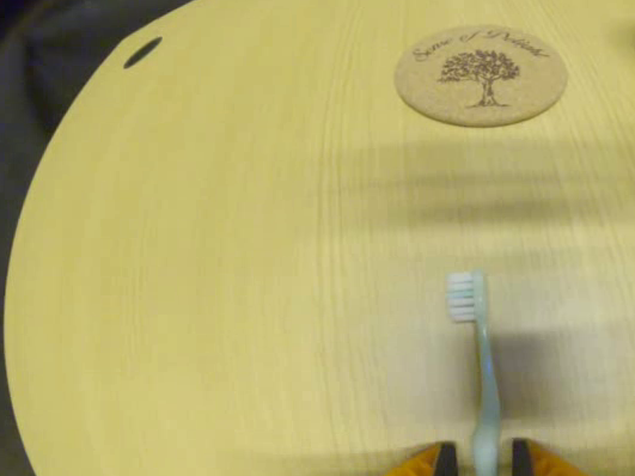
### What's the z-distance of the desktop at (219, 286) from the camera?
18.6 cm.

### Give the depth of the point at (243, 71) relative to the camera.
24.7 cm.

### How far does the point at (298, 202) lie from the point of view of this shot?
18.2 cm.

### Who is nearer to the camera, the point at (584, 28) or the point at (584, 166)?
The point at (584, 166).

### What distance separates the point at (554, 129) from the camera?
14.7 cm.

